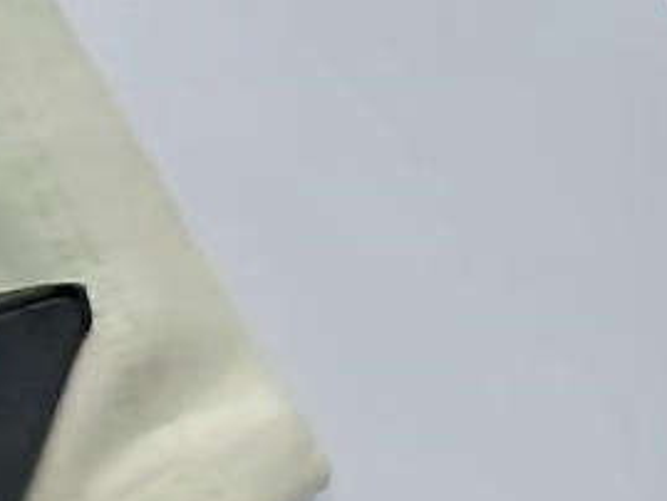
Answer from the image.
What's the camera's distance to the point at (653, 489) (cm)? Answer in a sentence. From the lens, the point at (653, 489) is about 17.0 centimetres away.
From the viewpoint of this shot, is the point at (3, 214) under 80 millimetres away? No
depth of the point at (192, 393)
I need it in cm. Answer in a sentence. In camera coordinates, the point at (192, 393) has a depth of 11.1 centimetres.
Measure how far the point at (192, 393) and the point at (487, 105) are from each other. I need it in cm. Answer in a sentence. The actual distance between the point at (192, 393) and the point at (487, 105) is close to 12.0 centimetres.
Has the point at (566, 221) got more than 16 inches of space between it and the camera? No
